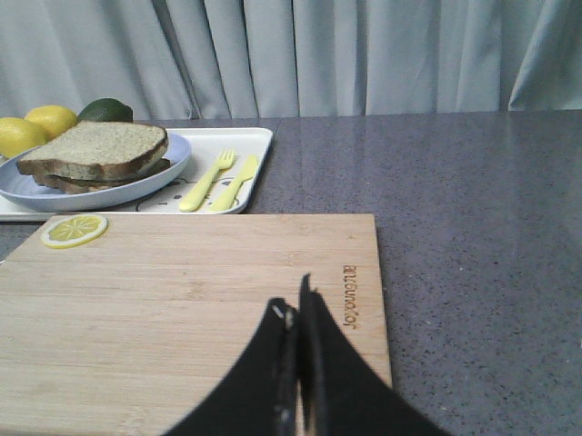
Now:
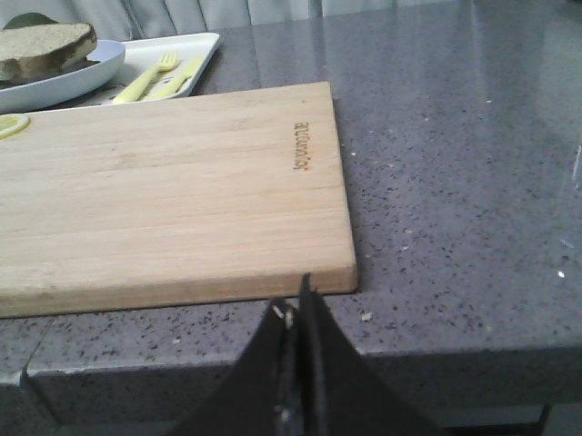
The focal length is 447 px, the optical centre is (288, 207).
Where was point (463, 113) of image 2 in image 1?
[495, 265]
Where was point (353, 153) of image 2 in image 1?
[394, 301]
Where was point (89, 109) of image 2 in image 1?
[160, 216]
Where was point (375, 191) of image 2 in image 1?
[413, 352]
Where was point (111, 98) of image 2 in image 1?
[176, 197]
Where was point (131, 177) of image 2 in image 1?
[202, 312]
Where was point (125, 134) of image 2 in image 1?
[194, 255]
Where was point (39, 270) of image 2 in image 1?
[131, 413]
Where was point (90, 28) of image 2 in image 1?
[164, 134]
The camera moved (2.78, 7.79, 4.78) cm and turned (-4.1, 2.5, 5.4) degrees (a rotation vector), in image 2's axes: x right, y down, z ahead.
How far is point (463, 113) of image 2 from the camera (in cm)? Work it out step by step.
Same point in image 1: (495, 265)
Lens distortion: small
Without the rotation = (495, 265) rotated by (4.1, -2.5, -5.4) degrees = (474, 214)
Shift in y = 214 − 113 = 101 px
Pixels from centre = 214 − 207 = 7 px
Depth = (focal length × move down − pixels from centre × move ahead) ÷ shift = (447 × 7.79 − 7 × 4.78) ÷ 101 = (3482.13 − 33.46) ÷ 101 = 3448.67 ÷ 101 = 34.1 cm
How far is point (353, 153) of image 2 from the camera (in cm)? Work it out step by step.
Same point in image 1: (394, 301)
Lens distortion: small
Without the rotation = (394, 301) rotated by (4.1, -2.5, -5.4) degrees = (379, 258)
Shift in y = 258 − 153 = 105 px
Pixels from centre = 258 − 207 = 51 px
Depth = (focal length × move down − pixels from centre × move ahead) ÷ shift = (447 × 7.79 − 51 × 4.78) ÷ 105 = (3482.13 − 243.78) ÷ 105 = 3238.35 ÷ 105 = 30.8 cm
